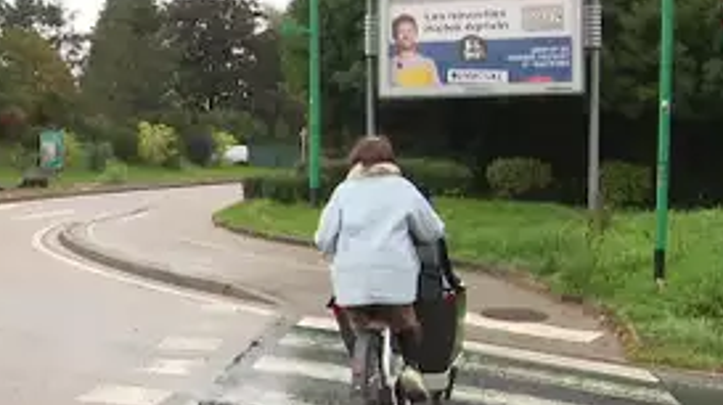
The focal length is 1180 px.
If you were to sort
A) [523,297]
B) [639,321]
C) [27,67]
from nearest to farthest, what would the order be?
[639,321] → [523,297] → [27,67]

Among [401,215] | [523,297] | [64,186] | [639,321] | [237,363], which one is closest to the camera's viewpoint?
[401,215]

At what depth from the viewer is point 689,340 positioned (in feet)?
34.5

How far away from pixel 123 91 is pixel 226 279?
6162cm

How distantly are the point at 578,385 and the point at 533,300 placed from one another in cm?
448

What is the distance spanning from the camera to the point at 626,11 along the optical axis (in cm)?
2683

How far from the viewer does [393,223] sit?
639 centimetres

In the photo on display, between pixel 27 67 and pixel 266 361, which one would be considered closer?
pixel 266 361

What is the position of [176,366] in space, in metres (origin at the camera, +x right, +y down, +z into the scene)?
(-1.48, 1.31, 9.25)

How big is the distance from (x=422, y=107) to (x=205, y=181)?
2629cm

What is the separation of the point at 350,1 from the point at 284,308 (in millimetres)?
16291

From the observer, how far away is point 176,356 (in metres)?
9.73

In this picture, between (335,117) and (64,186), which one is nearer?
(335,117)

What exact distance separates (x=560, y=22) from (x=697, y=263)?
724 cm

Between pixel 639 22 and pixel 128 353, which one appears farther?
pixel 639 22

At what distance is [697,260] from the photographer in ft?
45.8

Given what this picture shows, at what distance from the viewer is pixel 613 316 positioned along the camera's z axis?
12.1 metres

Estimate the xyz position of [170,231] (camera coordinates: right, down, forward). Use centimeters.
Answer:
(-357, 54, 2187)

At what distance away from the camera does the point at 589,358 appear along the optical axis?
10.4 meters

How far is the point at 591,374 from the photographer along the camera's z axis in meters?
9.54

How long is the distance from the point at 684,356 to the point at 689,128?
790 inches

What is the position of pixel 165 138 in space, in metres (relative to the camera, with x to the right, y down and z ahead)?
(-10.87, -3.52, 64.94)

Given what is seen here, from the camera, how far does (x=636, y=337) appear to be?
35.8 feet
